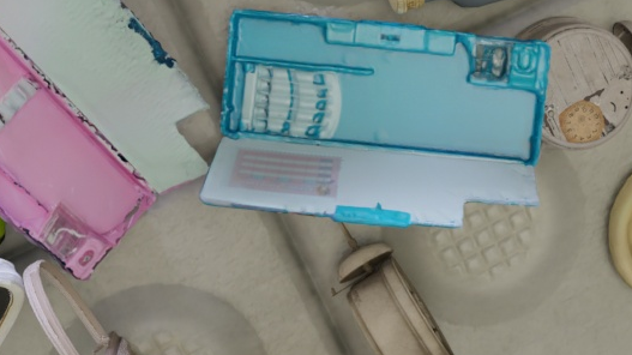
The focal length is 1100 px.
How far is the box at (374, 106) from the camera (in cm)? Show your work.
Edge pixels: (221, 108), (541, 139)
Actual span ≈ 22.4 cm
Span in the image = √((541 − 221)² + (139 − 108)²) = 321 px
Distance = focal length × actual span ÷ span in the image = 1100 × 22.4 ÷ 321 = 76.8 cm
